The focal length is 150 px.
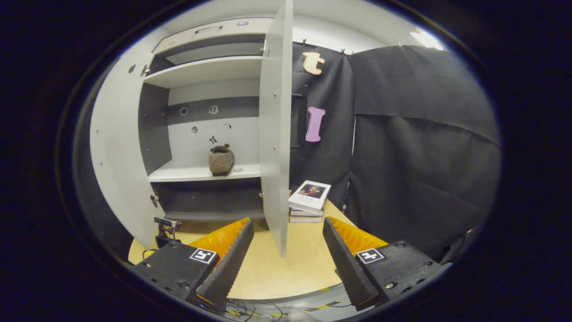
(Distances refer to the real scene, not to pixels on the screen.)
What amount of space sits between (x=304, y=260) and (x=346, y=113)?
1113mm

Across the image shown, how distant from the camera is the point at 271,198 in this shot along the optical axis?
0.32 m

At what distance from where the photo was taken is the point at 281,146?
20.7 cm

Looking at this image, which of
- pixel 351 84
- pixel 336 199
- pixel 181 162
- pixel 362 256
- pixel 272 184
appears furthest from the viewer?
pixel 336 199

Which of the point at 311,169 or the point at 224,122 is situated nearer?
the point at 224,122

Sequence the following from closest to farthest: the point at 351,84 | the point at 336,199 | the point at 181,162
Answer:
1. the point at 181,162
2. the point at 351,84
3. the point at 336,199

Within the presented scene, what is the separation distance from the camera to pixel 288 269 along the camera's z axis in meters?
0.36

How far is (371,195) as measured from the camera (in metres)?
0.94

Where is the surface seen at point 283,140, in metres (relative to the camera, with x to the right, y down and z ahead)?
(-0.005, -0.039, 0.204)

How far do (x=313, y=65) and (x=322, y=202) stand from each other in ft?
3.60

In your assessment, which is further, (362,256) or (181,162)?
(181,162)

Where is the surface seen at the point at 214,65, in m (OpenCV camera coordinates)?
(-0.265, -0.408, 0.347)

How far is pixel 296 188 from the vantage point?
0.88 meters

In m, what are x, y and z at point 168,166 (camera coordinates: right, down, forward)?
(-0.539, 0.009, 0.478)

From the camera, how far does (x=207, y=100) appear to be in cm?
55.6

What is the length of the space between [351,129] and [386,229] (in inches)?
36.99

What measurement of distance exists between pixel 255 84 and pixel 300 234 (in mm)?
841

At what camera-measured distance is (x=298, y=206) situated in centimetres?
67.9

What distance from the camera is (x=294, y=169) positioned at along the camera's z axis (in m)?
1.07

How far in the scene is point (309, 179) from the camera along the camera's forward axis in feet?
3.67

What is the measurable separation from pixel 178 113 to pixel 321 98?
3.093 ft

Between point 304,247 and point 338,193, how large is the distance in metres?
0.84

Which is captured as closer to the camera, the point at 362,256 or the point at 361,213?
the point at 362,256
